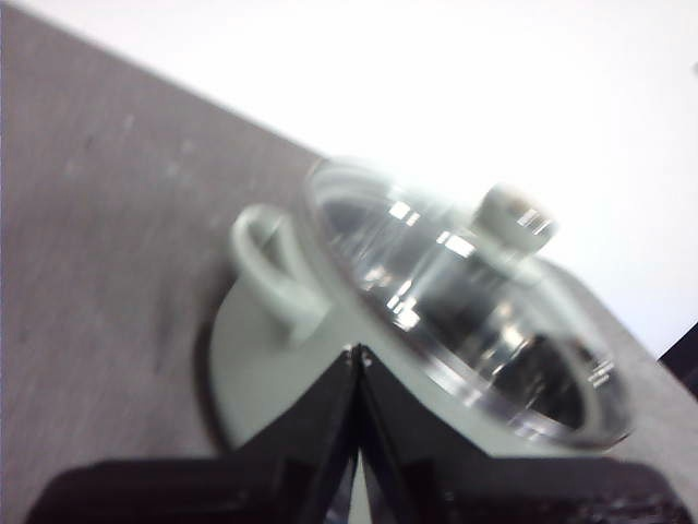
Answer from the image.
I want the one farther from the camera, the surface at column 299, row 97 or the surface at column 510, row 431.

I think the surface at column 299, row 97.

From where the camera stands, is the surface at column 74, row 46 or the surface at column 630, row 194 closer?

The closer one is the surface at column 74, row 46.

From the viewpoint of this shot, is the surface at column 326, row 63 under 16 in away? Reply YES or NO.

NO

